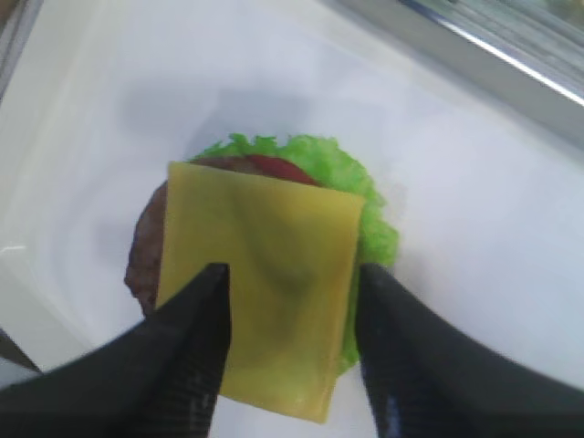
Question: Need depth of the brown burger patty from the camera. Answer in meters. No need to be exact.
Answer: It's 0.20 metres away.

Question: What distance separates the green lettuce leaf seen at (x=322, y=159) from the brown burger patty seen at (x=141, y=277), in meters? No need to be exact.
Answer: I'd say 0.10 metres.

